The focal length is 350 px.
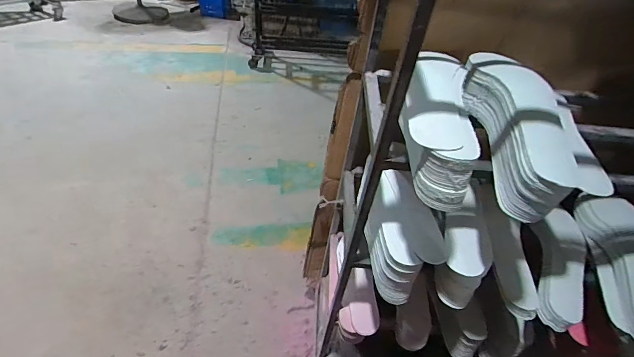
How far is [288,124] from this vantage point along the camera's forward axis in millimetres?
1966

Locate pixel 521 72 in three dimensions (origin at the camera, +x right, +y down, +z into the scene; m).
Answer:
(0.290, -0.150, 0.492)

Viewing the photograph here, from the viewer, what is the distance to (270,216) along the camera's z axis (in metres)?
1.477

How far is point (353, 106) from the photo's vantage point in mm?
621

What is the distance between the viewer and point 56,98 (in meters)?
2.101

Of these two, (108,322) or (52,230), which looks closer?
(108,322)

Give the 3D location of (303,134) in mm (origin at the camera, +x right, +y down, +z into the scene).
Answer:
(-70, -236, 1860)

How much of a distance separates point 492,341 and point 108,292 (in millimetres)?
1105

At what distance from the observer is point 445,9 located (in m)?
0.585

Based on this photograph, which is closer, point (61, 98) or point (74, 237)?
point (74, 237)

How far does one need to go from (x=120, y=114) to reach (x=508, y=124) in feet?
7.039

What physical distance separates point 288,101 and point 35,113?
4.690ft

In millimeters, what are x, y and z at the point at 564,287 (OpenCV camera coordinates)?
(377, 166, 529)

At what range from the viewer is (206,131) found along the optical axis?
1952mm

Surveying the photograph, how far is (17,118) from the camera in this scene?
6.210 ft

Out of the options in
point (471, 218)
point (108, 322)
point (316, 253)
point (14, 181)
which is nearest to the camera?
point (471, 218)

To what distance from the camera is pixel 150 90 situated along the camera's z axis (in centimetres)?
228.3

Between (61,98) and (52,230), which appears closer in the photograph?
(52,230)

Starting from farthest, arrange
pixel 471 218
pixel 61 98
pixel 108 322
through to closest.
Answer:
pixel 61 98 > pixel 108 322 > pixel 471 218

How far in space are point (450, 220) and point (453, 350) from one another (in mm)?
313

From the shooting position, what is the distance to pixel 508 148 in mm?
381

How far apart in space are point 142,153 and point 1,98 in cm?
106.4

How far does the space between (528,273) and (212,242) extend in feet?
3.426
